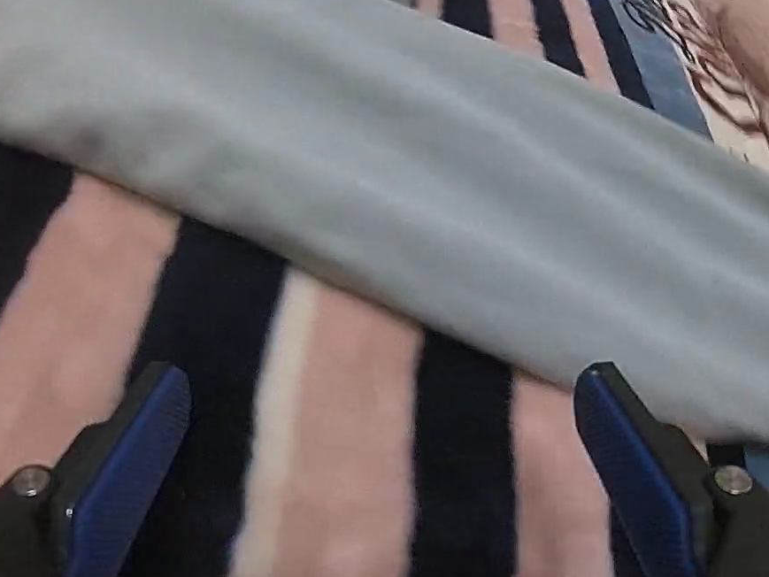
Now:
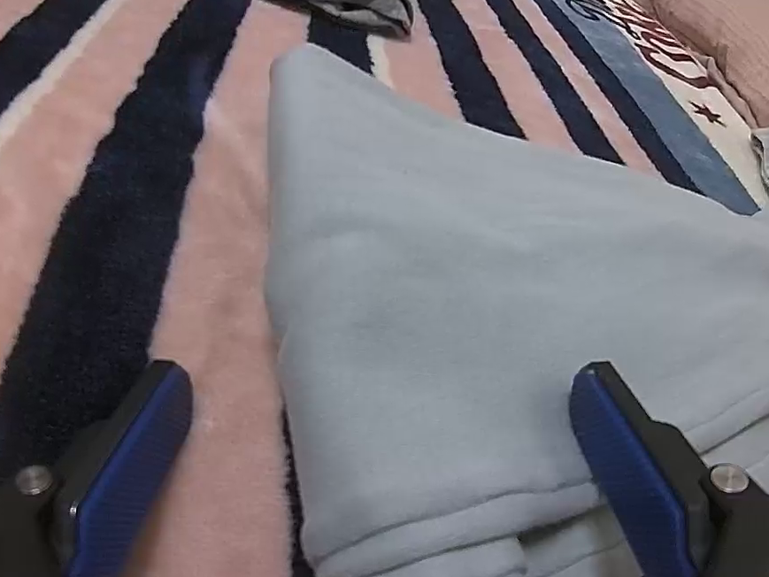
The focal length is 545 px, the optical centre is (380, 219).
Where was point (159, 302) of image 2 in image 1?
out of view
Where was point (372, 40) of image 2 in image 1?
hidden
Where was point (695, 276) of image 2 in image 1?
hidden
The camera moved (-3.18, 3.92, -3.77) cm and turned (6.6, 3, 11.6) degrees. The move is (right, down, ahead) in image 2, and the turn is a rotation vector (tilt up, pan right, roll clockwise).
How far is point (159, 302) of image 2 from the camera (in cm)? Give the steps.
In image 1: out of view, so can't triangulate
Estimated depth ≈ 12.6 cm
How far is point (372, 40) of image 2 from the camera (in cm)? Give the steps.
In image 1: hidden, so can't triangulate
Estimated depth ≈ 28.1 cm
